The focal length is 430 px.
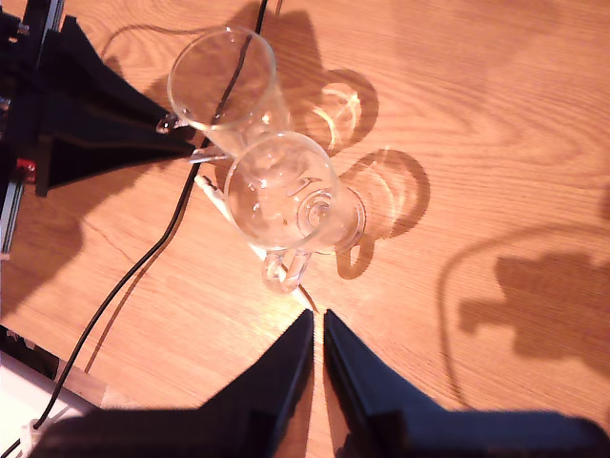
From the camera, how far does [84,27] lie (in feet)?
1.40

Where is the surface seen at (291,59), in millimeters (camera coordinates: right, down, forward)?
(-16, -141, 361)

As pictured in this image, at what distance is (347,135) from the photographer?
1.115 feet

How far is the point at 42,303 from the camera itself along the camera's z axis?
39.8cm

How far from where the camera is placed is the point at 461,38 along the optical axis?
325 millimetres

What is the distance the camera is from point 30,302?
0.40m

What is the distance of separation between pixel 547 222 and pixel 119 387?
13.99 inches

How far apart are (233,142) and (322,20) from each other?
0.552 feet

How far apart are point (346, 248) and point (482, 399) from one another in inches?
5.40

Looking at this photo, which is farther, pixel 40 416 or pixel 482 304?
pixel 40 416

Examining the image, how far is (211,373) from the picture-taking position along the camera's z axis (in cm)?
34.6

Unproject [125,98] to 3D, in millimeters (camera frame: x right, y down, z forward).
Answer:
(-105, -74, 246)

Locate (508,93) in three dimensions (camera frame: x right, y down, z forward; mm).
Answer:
(141, -97, 311)

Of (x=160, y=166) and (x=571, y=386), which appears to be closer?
(x=571, y=386)

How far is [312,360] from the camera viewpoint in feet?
0.38

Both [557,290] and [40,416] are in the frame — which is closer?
[557,290]

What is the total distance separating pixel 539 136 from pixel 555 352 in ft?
0.48

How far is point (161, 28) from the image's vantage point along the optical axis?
0.40m

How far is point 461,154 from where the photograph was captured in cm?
31.5

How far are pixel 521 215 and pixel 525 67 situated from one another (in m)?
0.11

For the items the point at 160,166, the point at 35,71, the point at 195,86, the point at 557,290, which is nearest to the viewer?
the point at 35,71

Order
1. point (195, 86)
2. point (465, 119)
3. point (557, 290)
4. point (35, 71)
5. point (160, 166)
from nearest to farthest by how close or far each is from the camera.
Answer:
point (35, 71), point (195, 86), point (557, 290), point (465, 119), point (160, 166)

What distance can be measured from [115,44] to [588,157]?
16.13 inches
